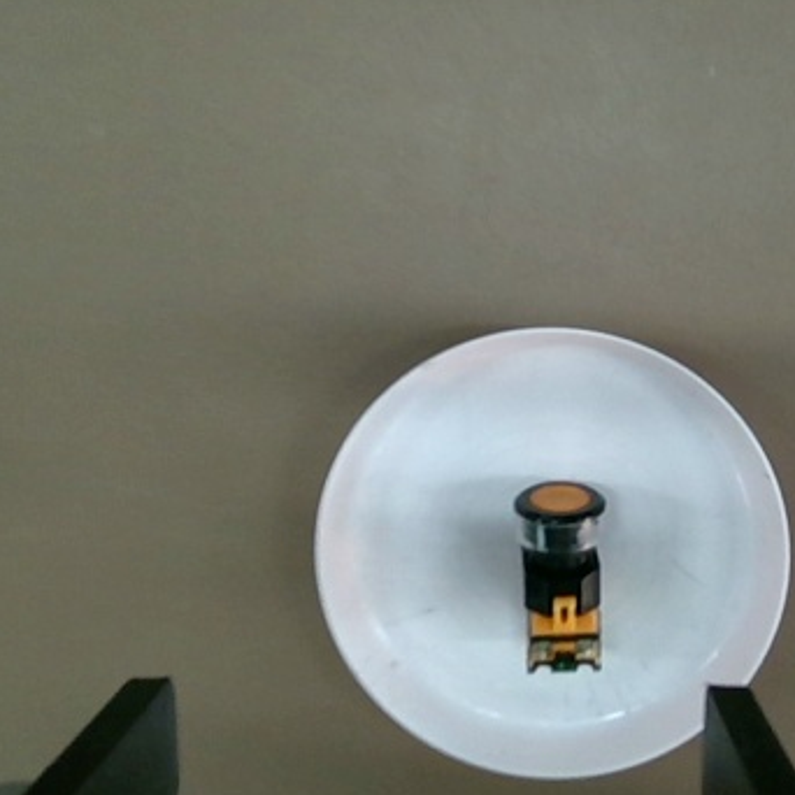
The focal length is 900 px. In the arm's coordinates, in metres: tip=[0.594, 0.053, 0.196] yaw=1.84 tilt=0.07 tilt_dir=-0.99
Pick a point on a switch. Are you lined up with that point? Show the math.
Switch: pixel (561, 568)
Where the gripper would land: (510, 461)
Gap right in the picture: about 0.020 m
Gap up in the picture: about -0.033 m
Picture right, in the arm's axes = (cos(yaw), sin(yaw)) = (cos(1.84), sin(1.84)) = (-0.266, 0.964)
Picture up, in the arm's axes = (-sin(yaw), cos(yaw)) = (-0.964, -0.266)
Move = gap right * picture right + gap up * picture up = 0.020 * (-0.266, 0.964) + (-0.033) * (-0.964, -0.266) = (0.026, 0.028) m
Target = tip + move = (0.594, 0.053) + (0.026, 0.028) = (0.620, 0.081) m
Distance to move = sqrt(0.026^2 + 0.028^2) = 0.038 m
Lined up (within 0.02 m)? 0.038 >= 0.02, so no
